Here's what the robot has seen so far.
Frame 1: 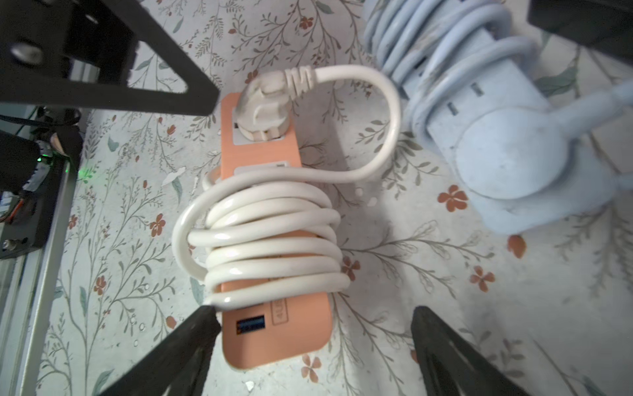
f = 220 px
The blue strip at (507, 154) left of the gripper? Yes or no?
no
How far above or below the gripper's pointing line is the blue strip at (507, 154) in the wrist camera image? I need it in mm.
60 up
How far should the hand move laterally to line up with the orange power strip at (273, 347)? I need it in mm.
17 left
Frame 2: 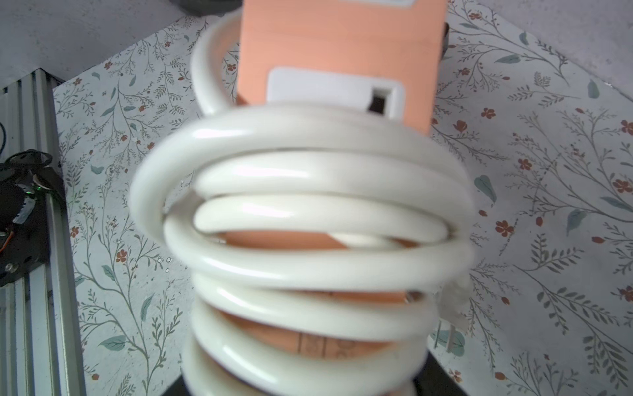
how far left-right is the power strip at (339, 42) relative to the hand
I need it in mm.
6 right
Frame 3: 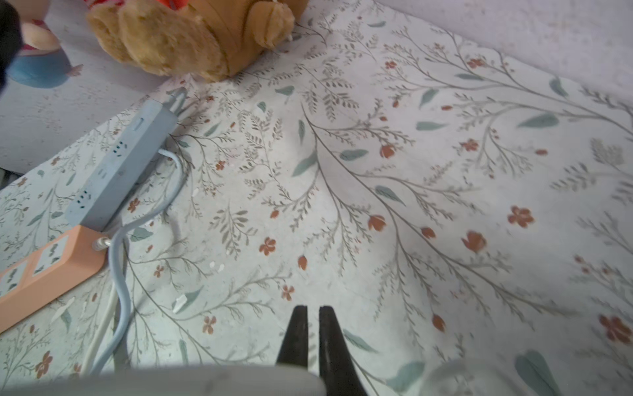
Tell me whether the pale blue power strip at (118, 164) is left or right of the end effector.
left
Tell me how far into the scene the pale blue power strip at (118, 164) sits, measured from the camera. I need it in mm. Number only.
277
